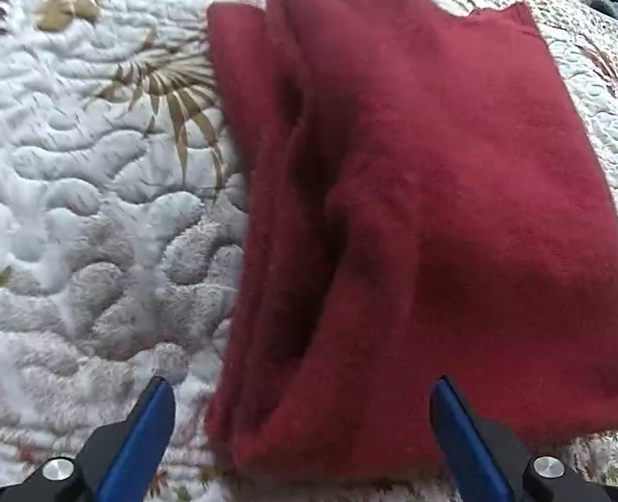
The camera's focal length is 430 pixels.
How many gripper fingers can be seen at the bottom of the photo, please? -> Two
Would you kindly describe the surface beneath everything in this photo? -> A white quilted cover with a leafy print
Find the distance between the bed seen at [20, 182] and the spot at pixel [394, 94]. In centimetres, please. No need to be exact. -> 15 cm
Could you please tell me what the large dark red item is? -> A piece of folded fabric
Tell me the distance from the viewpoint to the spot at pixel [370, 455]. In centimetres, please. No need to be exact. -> 13 cm
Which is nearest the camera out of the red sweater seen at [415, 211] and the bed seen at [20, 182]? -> the red sweater
